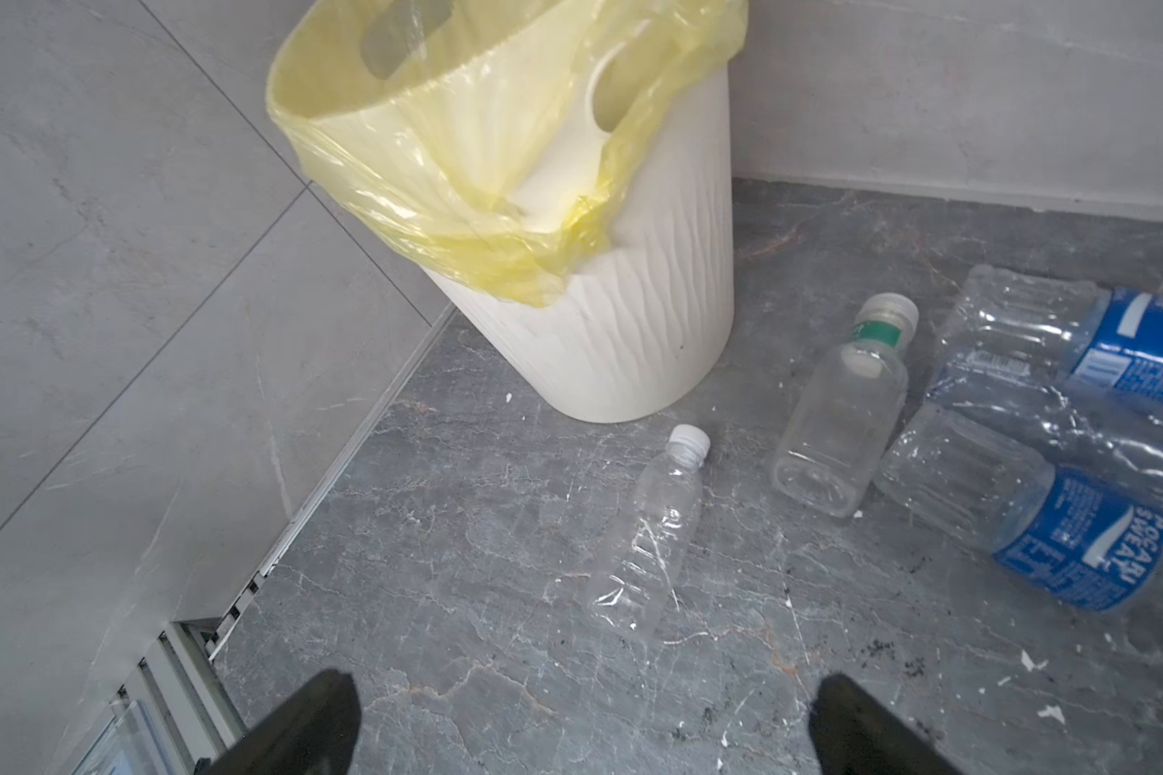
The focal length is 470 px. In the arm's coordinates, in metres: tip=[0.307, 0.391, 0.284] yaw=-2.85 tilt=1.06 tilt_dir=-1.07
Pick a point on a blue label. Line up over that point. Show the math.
Blue label: pixel (1090, 547)
Spot straight below the gripper: (718, 720)
Error right in the image ~ 0.201 m
Error up in the image ~ 0.068 m
Image right, in the arm's axes = (cos(yaw), sin(yaw)) = (cos(-2.85), sin(-2.85)) = (-0.958, -0.287)
Image up, in the arm's axes = (-sin(yaw), cos(yaw)) = (0.287, -0.958)
Move = error right * image right + error up * image up = 0.201 * (-0.958, -0.287) + 0.068 * (0.287, -0.958) = (-0.173, -0.123) m
Target = tip + move = (0.307, 0.391) + (-0.173, -0.123) = (0.134, 0.268) m
Length of the move = sqrt((-0.173)**2 + (-0.123)**2) = 0.212 m
Lined up to begin with (within 0.02 m)? 0.212 >= 0.02, so no
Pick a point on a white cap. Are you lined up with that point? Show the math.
White cap: pixel (686, 435)
Spot straight below the gripper: (718, 720)
Error right in the image ~ 0.006 m (measured parallel to the ground, though from here the point appears left of the landing spot)
Error up in the image ~ 0.183 m
Image right, in the arm's axes = (cos(yaw), sin(yaw)) = (cos(-2.85), sin(-2.85)) = (-0.958, -0.287)
Image up, in the arm's axes = (-sin(yaw), cos(yaw)) = (0.287, -0.958)
Move = error right * image right + error up * image up = 0.006 * (-0.958, -0.287) + 0.183 * (0.287, -0.958) = (0.047, -0.177) m
Target = tip + move = (0.307, 0.391) + (0.047, -0.177) = (0.354, 0.214) m
Length of the move = sqrt(0.047**2 + (-0.177)**2) = 0.183 m
Lined up (within 0.02 m)? 0.183 >= 0.02, so no
